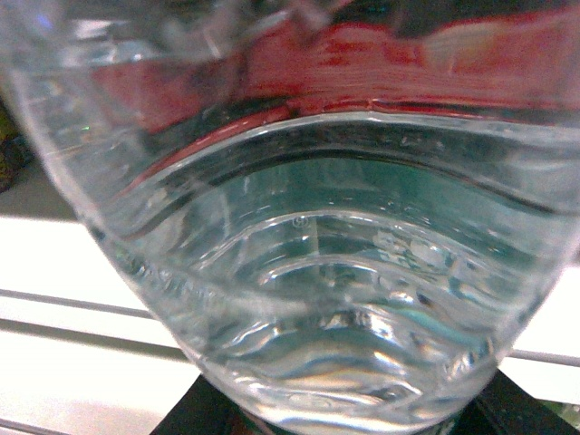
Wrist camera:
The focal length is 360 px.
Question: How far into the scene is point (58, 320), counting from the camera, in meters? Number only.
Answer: 0.331

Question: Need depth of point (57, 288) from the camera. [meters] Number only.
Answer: 0.345

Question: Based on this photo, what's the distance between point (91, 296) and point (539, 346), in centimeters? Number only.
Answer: 37.5

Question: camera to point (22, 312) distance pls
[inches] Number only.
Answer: 13.4

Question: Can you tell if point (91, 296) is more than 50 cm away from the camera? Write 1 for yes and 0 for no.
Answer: 0

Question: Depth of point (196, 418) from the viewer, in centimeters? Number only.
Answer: 6.1

